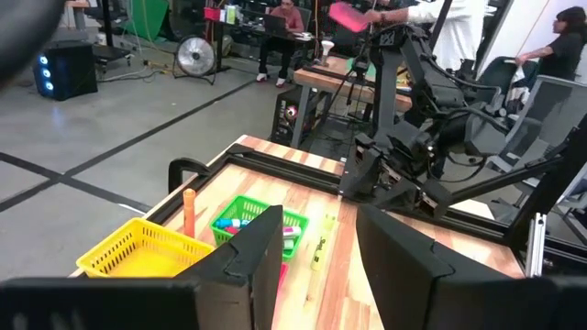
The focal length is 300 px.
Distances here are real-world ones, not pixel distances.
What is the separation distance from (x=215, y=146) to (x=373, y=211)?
2.633 metres

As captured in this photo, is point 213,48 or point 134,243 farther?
point 213,48

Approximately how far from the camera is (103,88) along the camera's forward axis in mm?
3332

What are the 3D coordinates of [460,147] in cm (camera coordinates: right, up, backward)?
(25.3, 3.2, -45.1)

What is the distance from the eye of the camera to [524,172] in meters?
0.608

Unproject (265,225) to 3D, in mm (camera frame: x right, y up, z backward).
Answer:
(-9, -17, -86)

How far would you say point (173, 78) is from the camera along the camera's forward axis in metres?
4.032

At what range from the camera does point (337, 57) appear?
2.306 metres

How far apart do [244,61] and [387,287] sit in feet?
17.898

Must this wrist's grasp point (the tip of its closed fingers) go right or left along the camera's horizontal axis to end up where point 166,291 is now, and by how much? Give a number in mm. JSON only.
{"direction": "left", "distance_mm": 26}

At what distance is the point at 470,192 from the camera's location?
0.659 meters

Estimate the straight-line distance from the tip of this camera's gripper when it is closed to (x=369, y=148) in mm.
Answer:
419

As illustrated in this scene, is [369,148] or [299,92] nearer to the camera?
[369,148]

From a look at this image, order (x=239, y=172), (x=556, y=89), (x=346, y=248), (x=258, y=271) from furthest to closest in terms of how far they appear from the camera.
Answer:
1. (x=556, y=89)
2. (x=239, y=172)
3. (x=346, y=248)
4. (x=258, y=271)

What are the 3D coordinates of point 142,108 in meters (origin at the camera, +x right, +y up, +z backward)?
(-1.567, 0.608, -3.031)

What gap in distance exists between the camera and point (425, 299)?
63mm

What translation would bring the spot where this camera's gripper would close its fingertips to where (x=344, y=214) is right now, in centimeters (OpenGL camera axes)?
(10.4, -9.0, -58.0)

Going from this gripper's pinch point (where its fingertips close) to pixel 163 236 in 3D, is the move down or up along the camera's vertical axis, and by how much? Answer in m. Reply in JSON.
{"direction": "down", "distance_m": 0.093}

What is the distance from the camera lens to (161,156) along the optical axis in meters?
2.333

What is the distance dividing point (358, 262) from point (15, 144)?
2.705m

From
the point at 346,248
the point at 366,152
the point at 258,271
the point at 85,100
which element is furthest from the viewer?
the point at 85,100

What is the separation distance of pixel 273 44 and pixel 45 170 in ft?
10.148

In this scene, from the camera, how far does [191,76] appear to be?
4128mm

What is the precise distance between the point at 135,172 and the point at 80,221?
538 millimetres

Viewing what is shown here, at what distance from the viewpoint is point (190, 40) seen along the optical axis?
12.437 feet

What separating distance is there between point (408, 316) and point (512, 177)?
2.289ft

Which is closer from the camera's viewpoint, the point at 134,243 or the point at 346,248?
the point at 134,243
